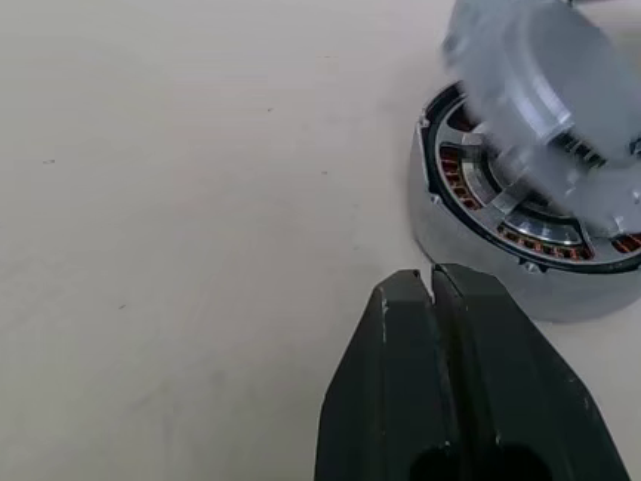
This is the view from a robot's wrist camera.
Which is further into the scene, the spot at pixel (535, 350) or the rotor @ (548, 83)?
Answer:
The rotor @ (548, 83)
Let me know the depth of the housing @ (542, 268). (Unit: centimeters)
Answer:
14.5 cm
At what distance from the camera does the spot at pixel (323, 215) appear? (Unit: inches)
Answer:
6.7 in
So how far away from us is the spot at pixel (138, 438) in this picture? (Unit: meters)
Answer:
0.124 m
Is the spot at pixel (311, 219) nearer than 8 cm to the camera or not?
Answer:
No
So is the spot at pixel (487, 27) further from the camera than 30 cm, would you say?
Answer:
No
